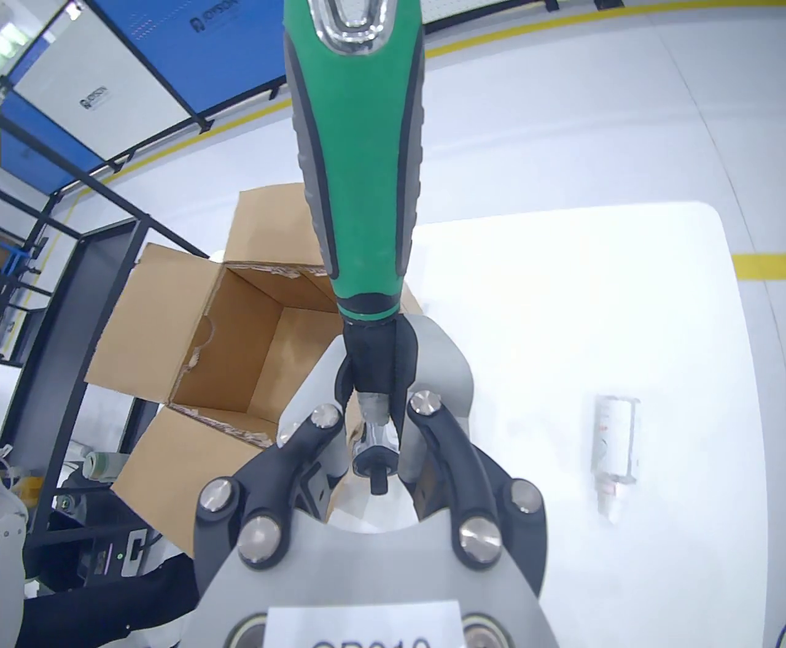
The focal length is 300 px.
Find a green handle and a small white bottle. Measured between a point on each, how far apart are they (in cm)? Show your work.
Green handle: pixel (358, 153), depth ≈ 6.0 cm
Small white bottle: pixel (615, 445), depth ≈ 31.7 cm
Difference in the image plane ≈ 31.2 cm
Depth difference = 31.7 - 6.0 = 25.7 cm
Distance = √(difference in the image plane² + depth difference²) = √(31.2² + 25.7²) = 40.4 cm
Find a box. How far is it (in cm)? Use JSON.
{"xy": [245, 345], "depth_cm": 50.9}
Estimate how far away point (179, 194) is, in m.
2.223
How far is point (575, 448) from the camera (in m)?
0.357
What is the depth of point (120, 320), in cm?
41.3
